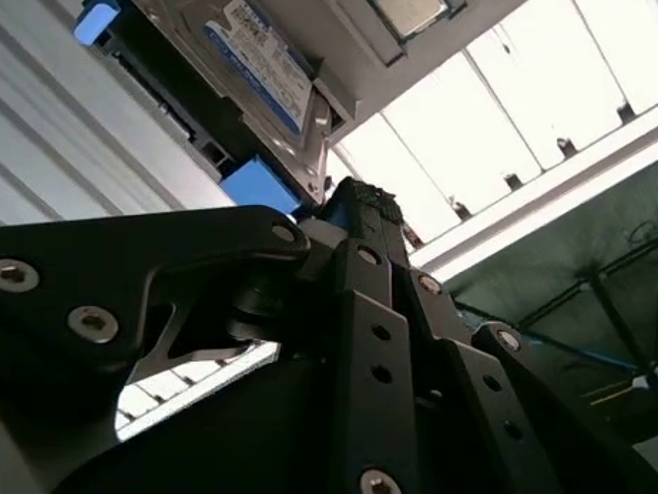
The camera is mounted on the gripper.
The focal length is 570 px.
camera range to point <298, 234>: 11.4 cm
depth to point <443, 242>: 41.2 cm
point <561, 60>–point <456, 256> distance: 15.1 cm
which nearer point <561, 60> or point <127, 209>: point <561, 60>
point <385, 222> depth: 15.0 cm
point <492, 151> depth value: 37.4 cm
